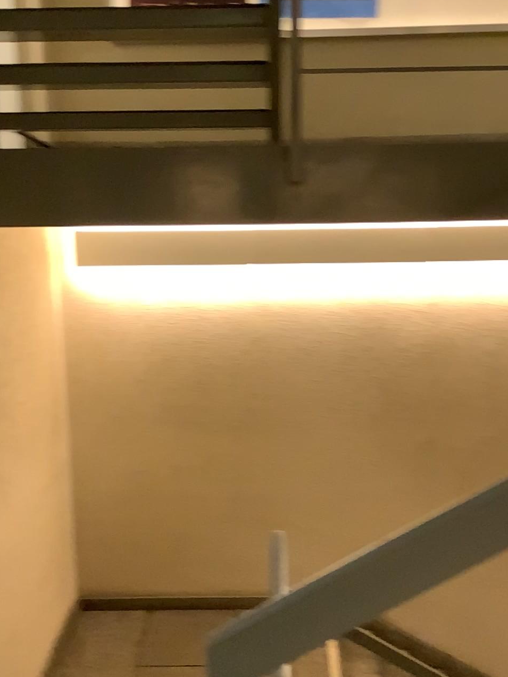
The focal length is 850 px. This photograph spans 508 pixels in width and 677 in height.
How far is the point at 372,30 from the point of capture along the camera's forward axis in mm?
3679

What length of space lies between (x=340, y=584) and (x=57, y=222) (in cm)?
305

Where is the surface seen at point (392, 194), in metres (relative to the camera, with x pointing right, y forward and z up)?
(0.64, 3.93, 0.67)

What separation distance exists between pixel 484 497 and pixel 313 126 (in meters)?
2.97

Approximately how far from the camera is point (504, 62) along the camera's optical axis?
3.72 metres

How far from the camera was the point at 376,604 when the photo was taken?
1122 millimetres

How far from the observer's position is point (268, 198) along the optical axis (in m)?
3.97

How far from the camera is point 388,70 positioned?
3.75m

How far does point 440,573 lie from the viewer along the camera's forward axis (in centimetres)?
112

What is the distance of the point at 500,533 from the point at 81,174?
3.22 meters

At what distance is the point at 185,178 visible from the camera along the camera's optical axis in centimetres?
396

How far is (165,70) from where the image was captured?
3.51 meters

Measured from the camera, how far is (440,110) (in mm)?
3802

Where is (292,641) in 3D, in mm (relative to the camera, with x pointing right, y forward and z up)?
(53, 1157, -413)

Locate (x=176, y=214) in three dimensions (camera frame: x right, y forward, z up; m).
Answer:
(-0.36, 3.96, 0.58)
